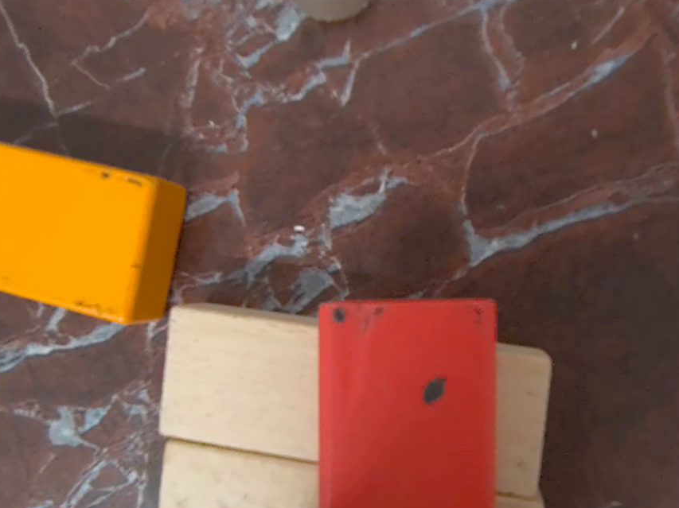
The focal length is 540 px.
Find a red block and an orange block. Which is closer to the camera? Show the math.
Red block: pixel (407, 467), depth ~ 8.7 cm
Orange block: pixel (30, 225), depth ~ 11.2 cm
Comparison: 8.7 < 11.2
Closer to the camera: red block
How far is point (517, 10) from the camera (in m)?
0.114
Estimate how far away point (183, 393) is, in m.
0.108
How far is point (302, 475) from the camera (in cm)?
10.5
